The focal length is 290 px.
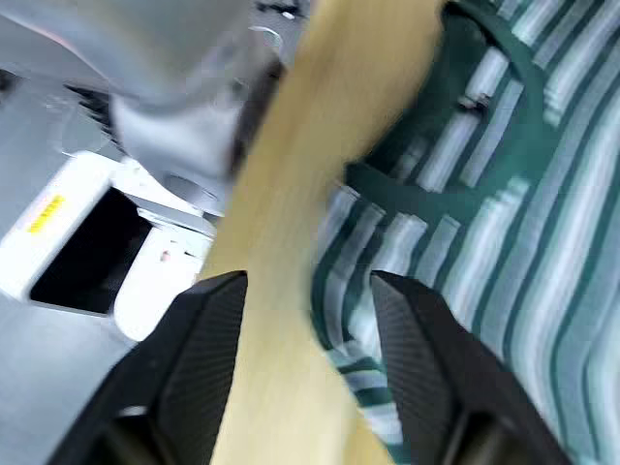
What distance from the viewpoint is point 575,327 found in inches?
5.51

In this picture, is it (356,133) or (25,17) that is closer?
(25,17)

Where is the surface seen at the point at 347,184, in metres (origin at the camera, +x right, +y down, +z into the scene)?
(0.023, -0.041, 0.182)

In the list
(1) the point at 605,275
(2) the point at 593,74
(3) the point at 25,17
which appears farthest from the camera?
(2) the point at 593,74

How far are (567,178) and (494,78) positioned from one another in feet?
0.263

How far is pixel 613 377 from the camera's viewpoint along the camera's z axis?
0.128 meters

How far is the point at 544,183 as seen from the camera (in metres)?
0.164

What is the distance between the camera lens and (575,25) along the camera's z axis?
0.650 ft

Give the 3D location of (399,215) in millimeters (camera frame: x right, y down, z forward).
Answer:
(52, -20, 169)

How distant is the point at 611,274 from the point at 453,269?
71 mm

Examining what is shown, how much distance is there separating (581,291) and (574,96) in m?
0.124

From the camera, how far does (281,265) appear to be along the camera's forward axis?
0.167 meters

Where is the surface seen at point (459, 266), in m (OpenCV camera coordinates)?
(0.081, 0.009, 0.159)

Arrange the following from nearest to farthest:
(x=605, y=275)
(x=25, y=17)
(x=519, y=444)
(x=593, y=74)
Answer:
1. (x=519, y=444)
2. (x=25, y=17)
3. (x=605, y=275)
4. (x=593, y=74)

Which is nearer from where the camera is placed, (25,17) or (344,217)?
(25,17)

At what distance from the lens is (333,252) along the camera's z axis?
167 millimetres

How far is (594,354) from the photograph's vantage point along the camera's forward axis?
0.134 m

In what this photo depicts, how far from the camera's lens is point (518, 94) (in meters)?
0.184

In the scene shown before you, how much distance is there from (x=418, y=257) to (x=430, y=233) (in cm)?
1.6

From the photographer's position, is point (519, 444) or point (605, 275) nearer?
point (519, 444)

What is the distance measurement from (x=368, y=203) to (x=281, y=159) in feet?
0.197

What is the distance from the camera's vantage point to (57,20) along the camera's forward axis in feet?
0.328

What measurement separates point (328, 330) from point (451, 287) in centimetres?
7.0
